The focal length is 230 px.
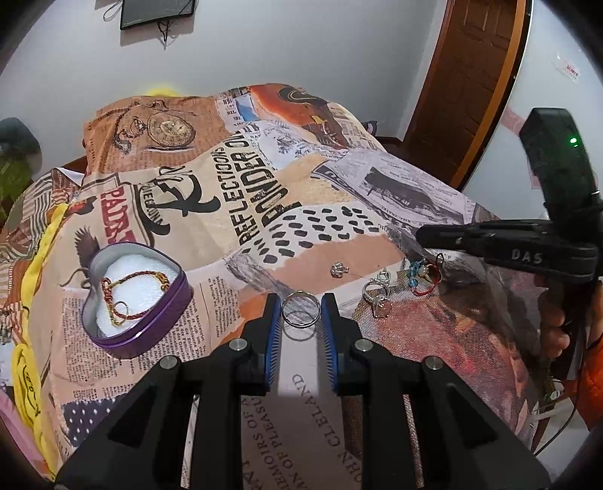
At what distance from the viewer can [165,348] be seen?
0.145 metres

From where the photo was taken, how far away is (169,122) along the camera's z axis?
45.4 cm

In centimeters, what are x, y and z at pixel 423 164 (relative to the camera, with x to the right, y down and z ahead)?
(112.0, -72.6, 183.9)

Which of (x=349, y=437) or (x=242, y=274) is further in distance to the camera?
(x=242, y=274)

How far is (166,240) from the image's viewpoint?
8.43 inches

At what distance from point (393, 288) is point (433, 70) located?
2235 millimetres

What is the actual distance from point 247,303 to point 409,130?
2.331 metres

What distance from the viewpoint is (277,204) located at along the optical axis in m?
0.236

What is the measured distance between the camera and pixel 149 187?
0.822ft

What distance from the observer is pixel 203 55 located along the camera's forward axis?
88.3cm

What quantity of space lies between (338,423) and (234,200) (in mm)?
243

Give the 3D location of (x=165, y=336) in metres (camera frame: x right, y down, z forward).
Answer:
(-0.110, 0.075, 0.152)

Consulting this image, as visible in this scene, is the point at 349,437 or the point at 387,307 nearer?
the point at 349,437

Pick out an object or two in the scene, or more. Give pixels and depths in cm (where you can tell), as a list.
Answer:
- small silver charm [338, 270]: 17.6 cm
- red-and-gold braided bracelet [132, 294]
- silver ring [301, 309]
- heart-shaped tin [150, 323]: 13.4 cm
- printed blanket [241, 210]: 25.5 cm

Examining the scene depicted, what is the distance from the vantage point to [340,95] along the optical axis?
1481 millimetres

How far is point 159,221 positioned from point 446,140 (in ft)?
6.823

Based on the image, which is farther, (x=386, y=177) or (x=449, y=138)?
(x=449, y=138)

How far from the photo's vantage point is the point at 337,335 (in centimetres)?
8.7
